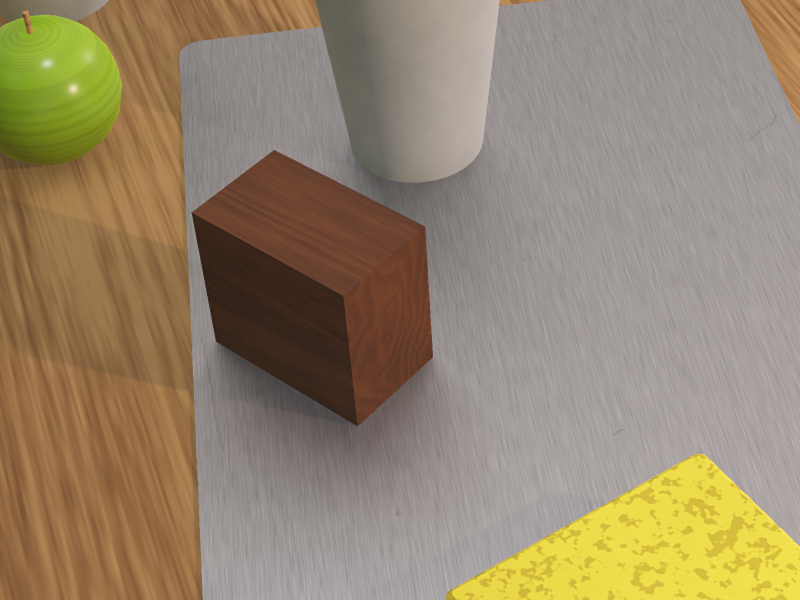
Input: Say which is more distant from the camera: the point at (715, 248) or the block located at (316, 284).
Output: point at (715, 248)
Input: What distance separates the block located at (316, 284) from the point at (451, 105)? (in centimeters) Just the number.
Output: 13.8
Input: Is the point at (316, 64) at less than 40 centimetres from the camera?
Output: nope
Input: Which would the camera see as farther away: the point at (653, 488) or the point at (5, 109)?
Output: point at (5, 109)
